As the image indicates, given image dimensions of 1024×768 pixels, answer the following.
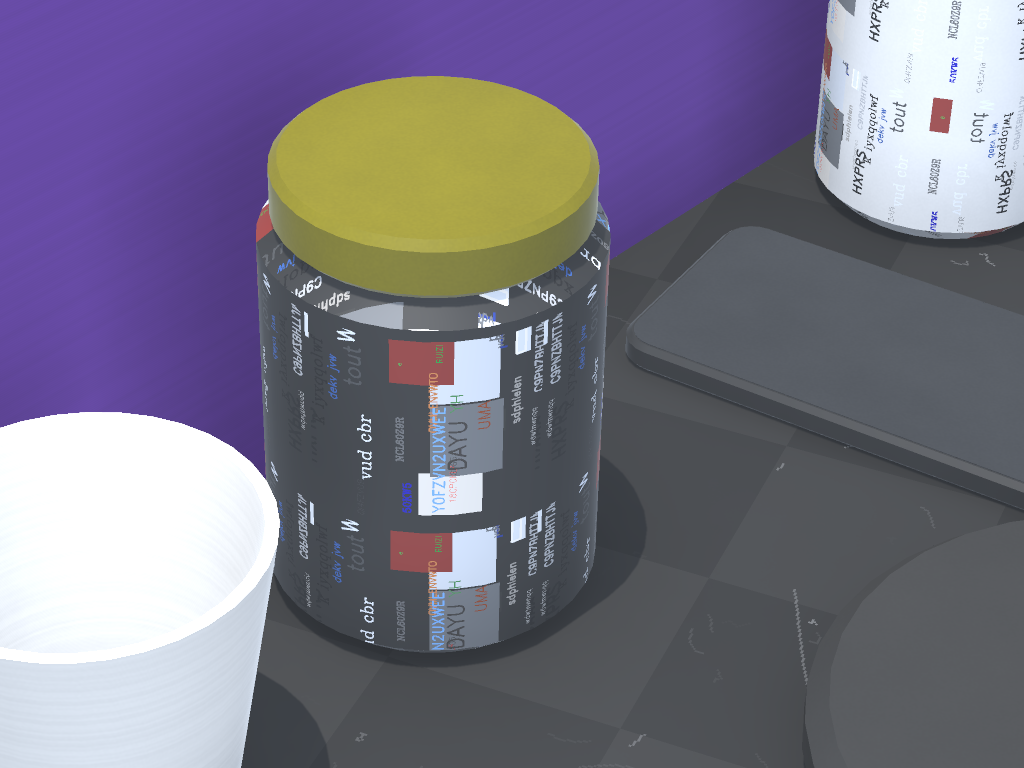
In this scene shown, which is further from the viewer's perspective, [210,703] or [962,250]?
[962,250]

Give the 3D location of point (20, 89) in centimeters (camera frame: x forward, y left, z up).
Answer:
(57.3, 10.4, 6.2)

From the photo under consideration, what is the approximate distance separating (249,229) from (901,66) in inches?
8.28

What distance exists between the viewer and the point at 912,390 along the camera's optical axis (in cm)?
72.0

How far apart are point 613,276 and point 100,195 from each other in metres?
0.209

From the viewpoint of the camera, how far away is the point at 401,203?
1.923 feet

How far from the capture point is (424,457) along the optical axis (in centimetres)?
60.2

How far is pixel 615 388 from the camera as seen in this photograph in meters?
0.732

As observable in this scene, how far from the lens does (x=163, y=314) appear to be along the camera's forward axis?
63.9 cm

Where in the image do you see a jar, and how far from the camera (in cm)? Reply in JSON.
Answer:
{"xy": [433, 360], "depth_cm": 58.7}

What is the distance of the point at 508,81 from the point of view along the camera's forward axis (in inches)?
27.87

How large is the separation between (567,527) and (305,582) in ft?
0.207

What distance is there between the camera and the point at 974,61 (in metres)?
0.754

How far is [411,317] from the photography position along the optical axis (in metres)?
0.583

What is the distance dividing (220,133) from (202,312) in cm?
4.7

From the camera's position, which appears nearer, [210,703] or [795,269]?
[210,703]

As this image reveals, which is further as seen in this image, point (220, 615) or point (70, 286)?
point (70, 286)

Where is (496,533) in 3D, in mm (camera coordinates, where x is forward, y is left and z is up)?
(619, 4, -34)
